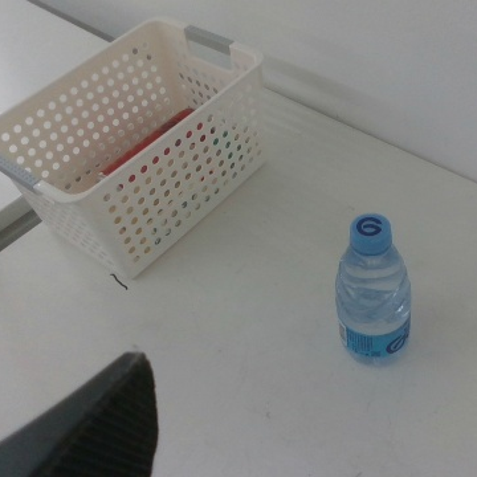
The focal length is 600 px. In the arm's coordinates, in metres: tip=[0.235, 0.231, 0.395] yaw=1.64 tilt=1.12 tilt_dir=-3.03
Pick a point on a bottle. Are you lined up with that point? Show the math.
Bottle: pixel (375, 292)
Where the gripper would land if lowered straight down: below the picture
Offset right in the picture ≈ 0.024 m
Offset up in the picture ≈ 0.238 m
Picture right, in the arm's axes = (cos(yaw), sin(yaw)) = (cos(1.64), sin(1.64)) = (-0.069, 0.998)
Picture up, in the arm's axes = (-sin(yaw), cos(yaw)) = (-0.998, -0.069)
Move = offset right * picture right + offset up * picture up = 0.024 * (-0.069, 0.998) + 0.238 * (-0.998, -0.069) = (-0.239, 0.008) m
New position = tip + move = (0.235, 0.231) + (-0.239, 0.008) = (-0.004, 0.239) m
Length of the move = sqrt((-0.239)^2 + 0.008^2) = 0.239 m
Lined up (within 0.02 m)? 0.239 >= 0.02, so no
